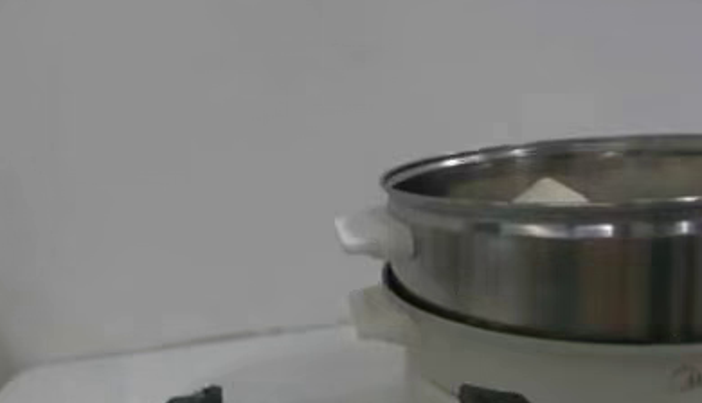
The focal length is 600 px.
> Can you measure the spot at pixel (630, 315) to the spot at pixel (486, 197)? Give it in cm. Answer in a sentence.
The straight-line distance between the spot at pixel (630, 315) and the spot at pixel (486, 197) is 23.8 centimeters.
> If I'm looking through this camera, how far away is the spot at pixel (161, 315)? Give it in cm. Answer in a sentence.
The spot at pixel (161, 315) has a depth from the camera of 70.4 centimeters.
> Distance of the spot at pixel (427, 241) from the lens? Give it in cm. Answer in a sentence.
In this image, the depth of the spot at pixel (427, 241) is roughly 35.8 centimeters.
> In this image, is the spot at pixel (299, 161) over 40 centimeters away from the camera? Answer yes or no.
Yes
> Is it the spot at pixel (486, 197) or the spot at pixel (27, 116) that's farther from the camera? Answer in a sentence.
Between the spot at pixel (486, 197) and the spot at pixel (27, 116), the greater distance from the camera belongs to the spot at pixel (27, 116).
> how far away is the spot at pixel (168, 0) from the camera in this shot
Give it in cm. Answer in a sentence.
Relative to the camera, the spot at pixel (168, 0) sits at a depth of 64.8 centimeters.
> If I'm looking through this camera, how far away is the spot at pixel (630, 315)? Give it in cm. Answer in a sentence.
The distance between the lens and the spot at pixel (630, 315) is 30.1 centimeters.
